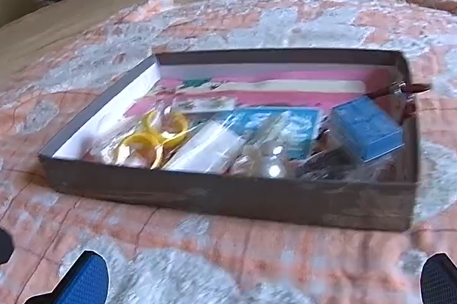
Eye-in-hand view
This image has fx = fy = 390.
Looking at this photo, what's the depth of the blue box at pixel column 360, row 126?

23.6 centimeters

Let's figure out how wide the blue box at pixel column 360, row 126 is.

4.5 centimeters

